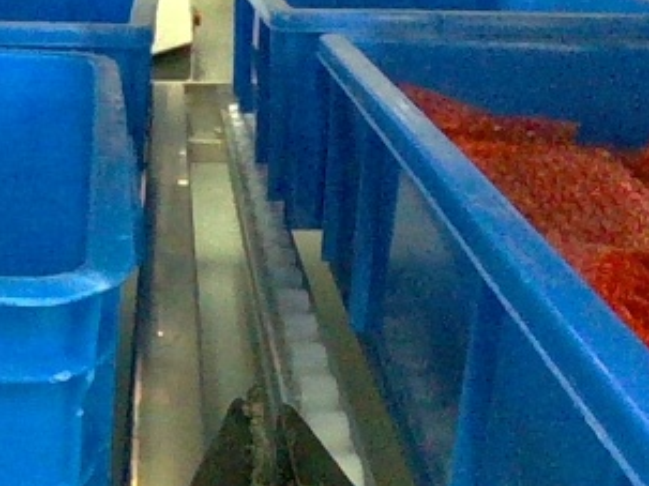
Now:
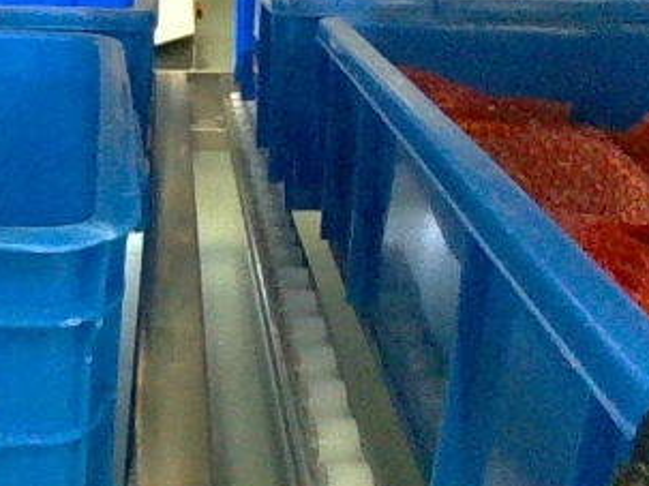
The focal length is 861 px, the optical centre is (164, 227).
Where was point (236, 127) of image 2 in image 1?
[235, 140]
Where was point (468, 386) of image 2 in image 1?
[478, 432]
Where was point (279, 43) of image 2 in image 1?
[279, 59]
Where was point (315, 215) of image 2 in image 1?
[316, 235]
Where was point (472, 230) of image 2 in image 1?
[484, 273]
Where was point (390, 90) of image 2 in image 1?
[395, 116]
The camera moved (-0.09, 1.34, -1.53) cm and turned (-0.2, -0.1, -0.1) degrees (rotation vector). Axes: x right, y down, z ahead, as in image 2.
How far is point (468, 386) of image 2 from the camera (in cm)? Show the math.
In image 1: (478, 432)
Lens distortion: small
Without the rotation = (478, 432) rotated by (0.2, 0.1, 0.1) degrees = (479, 430)
Shift in y = 430 − 386 = 44 px
Pixels from centre = 430 − 227 = 203 px
Depth = (focal length × move down − pixels from centre × move ahead) ÷ shift = (861 × 1.34 − 203 × (-1.53)) ÷ 44 = (1153.74 − (-310.59)) ÷ 44 = 1464.33 ÷ 44 = 33.3 cm
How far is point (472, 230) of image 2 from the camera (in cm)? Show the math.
In image 1: (484, 273)
Lens distortion: small
Without the rotation = (484, 273) rotated by (0.2, 0.1, 0.1) degrees = (486, 271)
Shift in y = 271 − 230 = 41 px
Pixels from centre = 271 − 227 = 44 px
Depth = (focal length × move down − pixels from centre × move ahead) ÷ shift = (861 × 1.34 − 44 × (-1.53)) ÷ 41 = (1153.74 − (-67.32)) ÷ 41 = 1221.06 ÷ 41 = 29.8 cm
